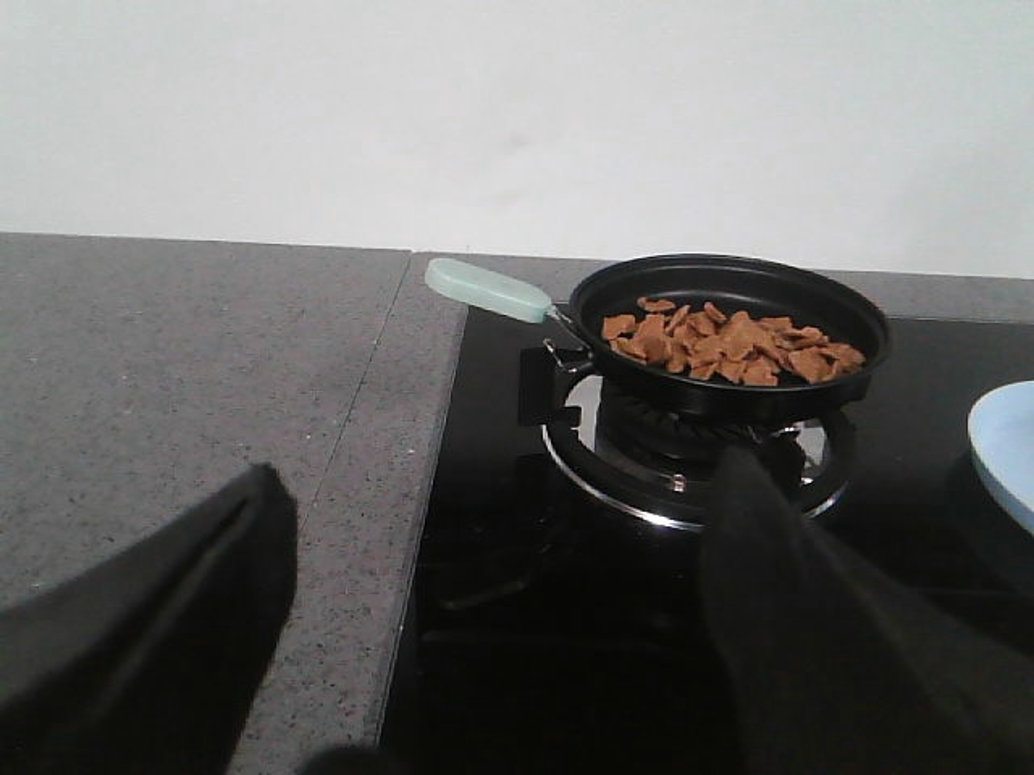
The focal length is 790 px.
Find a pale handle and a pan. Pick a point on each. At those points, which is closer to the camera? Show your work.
Pale handle: at (469, 283), depth ≈ 38.4 cm
Pan: at (760, 286), depth ≈ 49.1 cm
Comparison: 38.4 < 49.1
Closer: pale handle
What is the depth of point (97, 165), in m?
0.69
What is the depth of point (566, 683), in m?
0.32
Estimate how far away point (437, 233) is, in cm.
71.4
